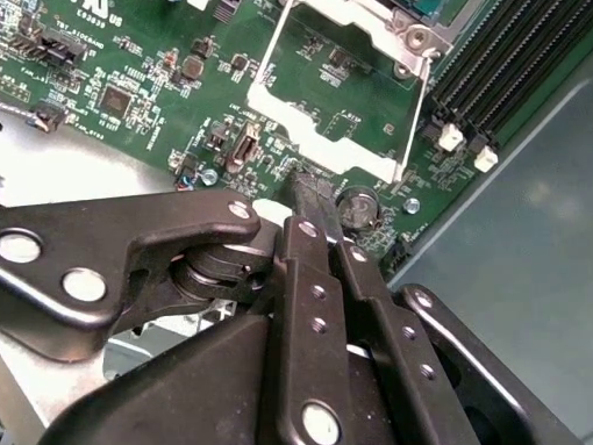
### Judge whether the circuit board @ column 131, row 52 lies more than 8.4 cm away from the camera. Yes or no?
yes

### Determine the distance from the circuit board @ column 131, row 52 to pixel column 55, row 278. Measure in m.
0.147

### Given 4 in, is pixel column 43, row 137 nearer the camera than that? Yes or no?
no

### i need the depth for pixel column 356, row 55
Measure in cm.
19.2

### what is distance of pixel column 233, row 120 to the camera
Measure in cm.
20.5

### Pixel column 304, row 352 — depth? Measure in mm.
74

